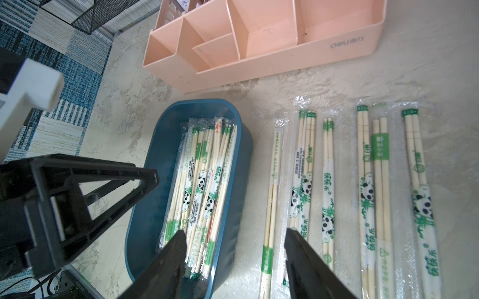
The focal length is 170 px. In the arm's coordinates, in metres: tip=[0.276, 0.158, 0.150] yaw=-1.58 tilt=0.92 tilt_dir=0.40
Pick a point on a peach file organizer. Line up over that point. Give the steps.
Peach file organizer: at (235, 40)
Spot straight below the gripper: (287, 228)
Gap right in the picture: about -0.034 m
Gap up in the picture: about 0.230 m
Picture right, in the arm's axes = (cos(yaw), sin(yaw)) = (cos(-1.58), sin(-1.58)) = (-0.009, -1.000)
Picture up, in the arm's axes = (-sin(yaw), cos(yaw)) = (1.000, -0.009)
Move = gap right * picture right + gap up * picture up = -0.034 * (-0.009, -1.000) + 0.230 * (1.000, -0.009) = (0.230, 0.032) m
New position = tip + move = (0.276, 0.158) + (0.230, 0.032) = (0.506, 0.190) m
Distance to move = sqrt(0.230^2 + 0.032^2) = 0.232 m
Lined up already (within 0.02 m)? 0.232 >= 0.02, so no
